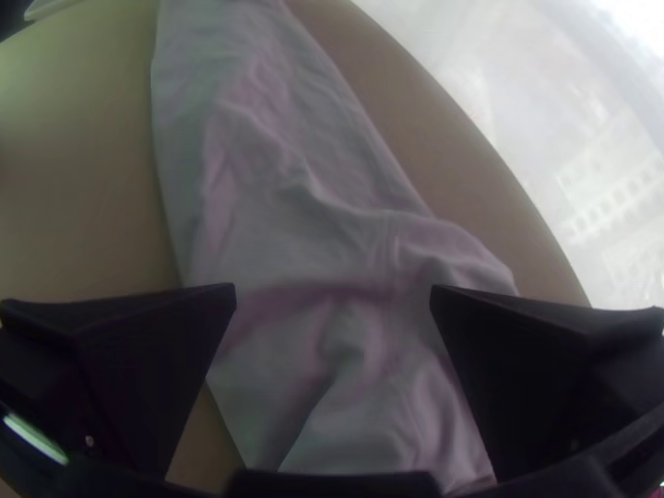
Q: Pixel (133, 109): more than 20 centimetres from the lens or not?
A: Yes
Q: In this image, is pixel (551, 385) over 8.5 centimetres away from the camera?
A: No
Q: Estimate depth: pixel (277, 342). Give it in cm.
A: 18.2 centimetres
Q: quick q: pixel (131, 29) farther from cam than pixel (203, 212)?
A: Yes
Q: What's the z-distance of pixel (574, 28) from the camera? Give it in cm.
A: 28.9 centimetres
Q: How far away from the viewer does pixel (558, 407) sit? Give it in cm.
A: 4.5 centimetres
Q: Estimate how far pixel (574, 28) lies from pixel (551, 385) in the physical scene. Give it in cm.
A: 54.7 centimetres
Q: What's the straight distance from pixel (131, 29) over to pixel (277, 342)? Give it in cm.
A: 43.1 centimetres
